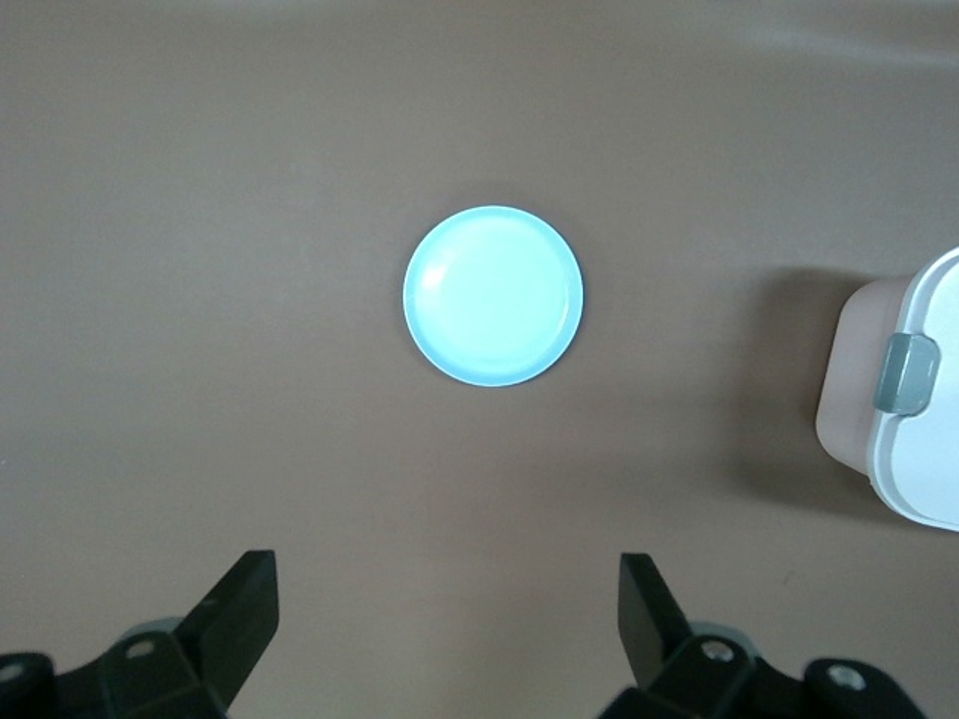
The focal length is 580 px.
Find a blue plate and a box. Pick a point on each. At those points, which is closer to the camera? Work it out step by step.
Blue plate: pixel (492, 295), depth: about 61.6 cm
Box: pixel (899, 405), depth: about 46.3 cm
Comparison: 46.3 < 61.6
Closer: box
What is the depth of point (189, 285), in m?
0.63
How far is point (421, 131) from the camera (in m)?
0.61
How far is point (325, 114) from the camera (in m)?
0.61
